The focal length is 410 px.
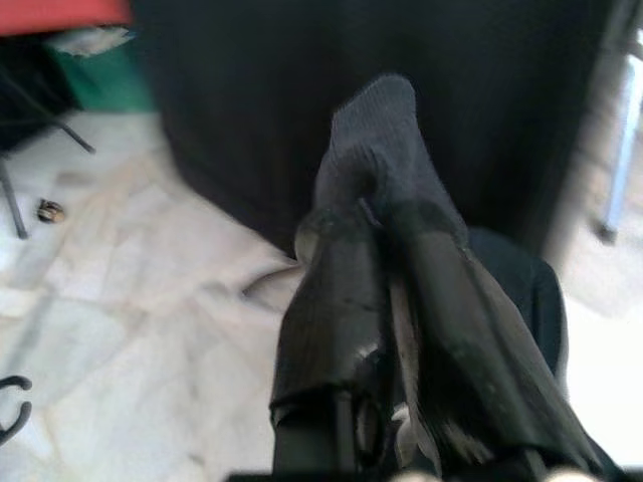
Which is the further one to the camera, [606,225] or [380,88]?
[606,225]

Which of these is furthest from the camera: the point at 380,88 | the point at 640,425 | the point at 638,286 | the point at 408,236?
the point at 638,286

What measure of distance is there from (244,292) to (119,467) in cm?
41.7

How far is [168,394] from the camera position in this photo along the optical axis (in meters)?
0.83

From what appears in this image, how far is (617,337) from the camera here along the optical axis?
2.524 ft

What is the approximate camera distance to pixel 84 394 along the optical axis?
2.829 ft

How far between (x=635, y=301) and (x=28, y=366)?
1341mm

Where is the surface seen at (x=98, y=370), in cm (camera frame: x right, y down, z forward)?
(-50.3, 30.8, 89.7)

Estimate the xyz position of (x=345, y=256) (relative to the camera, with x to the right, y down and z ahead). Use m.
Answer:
(0.004, 0.004, 0.068)

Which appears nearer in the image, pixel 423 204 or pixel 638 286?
pixel 423 204

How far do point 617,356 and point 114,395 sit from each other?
1007 millimetres

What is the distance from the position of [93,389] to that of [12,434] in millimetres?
174

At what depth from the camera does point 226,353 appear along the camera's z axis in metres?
0.87

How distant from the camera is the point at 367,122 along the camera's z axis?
102mm

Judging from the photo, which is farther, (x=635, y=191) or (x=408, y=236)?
(x=635, y=191)

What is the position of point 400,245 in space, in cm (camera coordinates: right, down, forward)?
(1.4, 0.2, 7.2)

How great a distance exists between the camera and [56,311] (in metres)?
1.04

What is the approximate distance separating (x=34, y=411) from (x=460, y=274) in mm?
1092

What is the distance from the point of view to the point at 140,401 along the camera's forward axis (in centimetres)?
83.0

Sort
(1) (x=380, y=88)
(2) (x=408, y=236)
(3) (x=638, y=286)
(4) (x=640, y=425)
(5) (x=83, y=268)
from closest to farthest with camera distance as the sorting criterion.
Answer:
(2) (x=408, y=236) → (1) (x=380, y=88) → (4) (x=640, y=425) → (3) (x=638, y=286) → (5) (x=83, y=268)

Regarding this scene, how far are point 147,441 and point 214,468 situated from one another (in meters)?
0.16

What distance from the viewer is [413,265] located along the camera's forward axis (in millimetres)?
66

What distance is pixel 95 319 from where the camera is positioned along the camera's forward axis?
99.4cm
